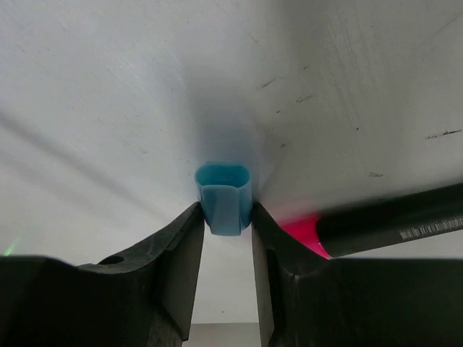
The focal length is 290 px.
Would the sky-blue cap go between two walls 0.4 in apart? (yes/no) no
